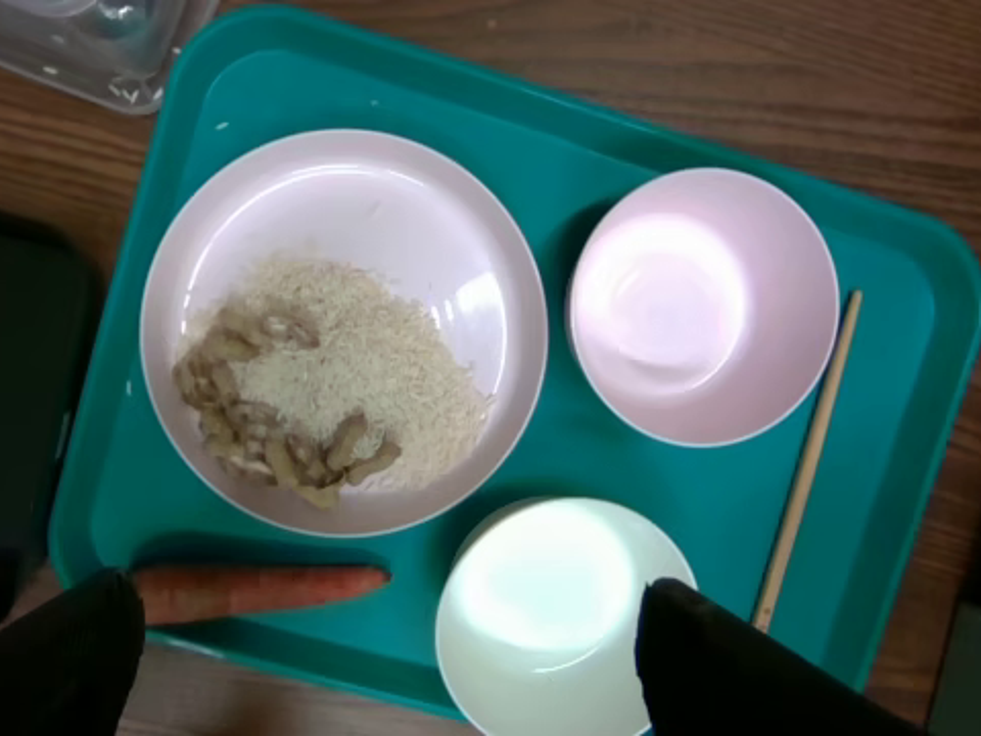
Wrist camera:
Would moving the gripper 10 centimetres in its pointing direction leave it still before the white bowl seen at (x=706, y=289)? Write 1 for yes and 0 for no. 1
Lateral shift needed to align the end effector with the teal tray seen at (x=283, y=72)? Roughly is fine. left: 5 centimetres
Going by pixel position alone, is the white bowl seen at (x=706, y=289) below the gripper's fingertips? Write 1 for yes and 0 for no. 0
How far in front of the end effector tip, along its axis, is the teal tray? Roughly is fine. 27 centimetres
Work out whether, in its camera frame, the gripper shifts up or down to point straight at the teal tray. up
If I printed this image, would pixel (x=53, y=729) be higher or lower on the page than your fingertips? lower
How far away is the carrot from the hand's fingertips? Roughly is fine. 23 centimetres
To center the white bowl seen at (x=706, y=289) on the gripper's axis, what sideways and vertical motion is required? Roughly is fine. right: 15 centimetres / down: 4 centimetres
